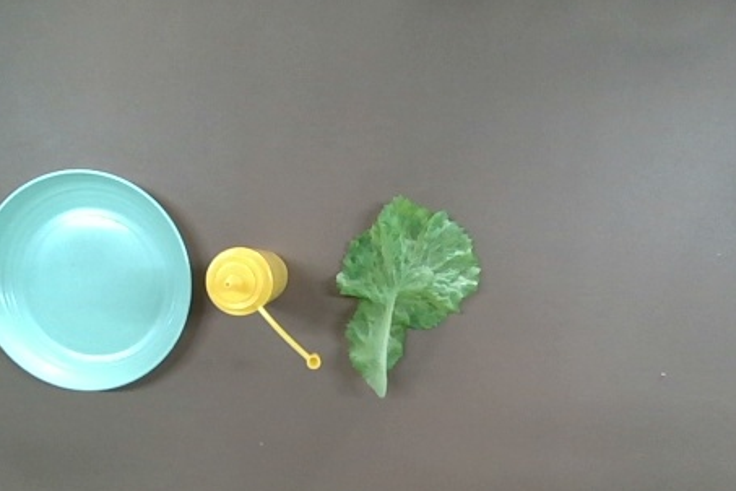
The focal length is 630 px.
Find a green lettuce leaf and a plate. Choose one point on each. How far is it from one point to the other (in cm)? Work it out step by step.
Green lettuce leaf: at (413, 265), depth ≈ 55.6 cm
Plate: at (85, 265), depth ≈ 58.3 cm
Gap in the image plane ≈ 30.0 cm
Depth gap = 58.3 - 55.6 = 2.7 cm
Distance = sqrt(gap in the image plane^2 + depth gap^2) = sqrt(30.0^2 + 2.7^2) = 30.1 cm
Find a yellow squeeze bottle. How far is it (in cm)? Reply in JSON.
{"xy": [247, 280], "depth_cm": 43.2}
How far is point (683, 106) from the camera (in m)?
0.546
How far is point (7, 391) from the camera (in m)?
0.608
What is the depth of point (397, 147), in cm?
56.3
